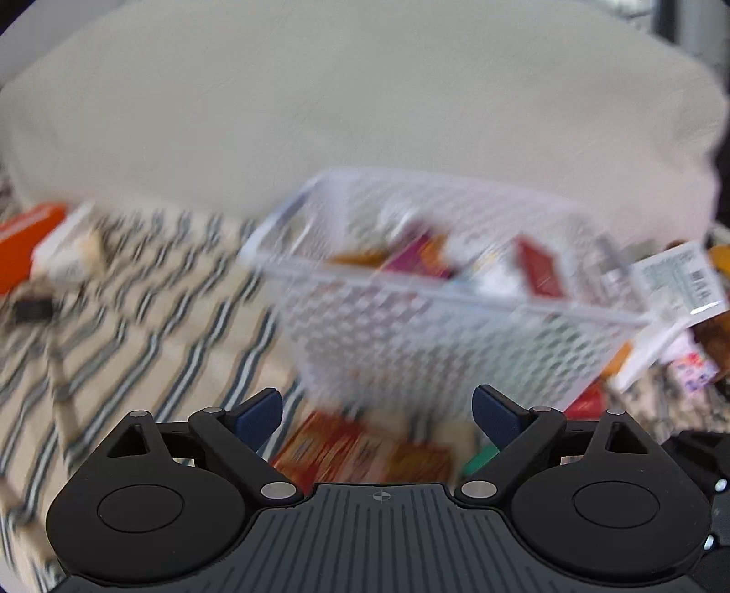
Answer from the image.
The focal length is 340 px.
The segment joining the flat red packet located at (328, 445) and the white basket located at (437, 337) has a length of 14cm.
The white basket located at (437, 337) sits 24cm from the camera.
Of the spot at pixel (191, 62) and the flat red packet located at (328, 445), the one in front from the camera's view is the flat red packet located at (328, 445).
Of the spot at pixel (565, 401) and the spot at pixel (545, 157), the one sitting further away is the spot at pixel (545, 157).
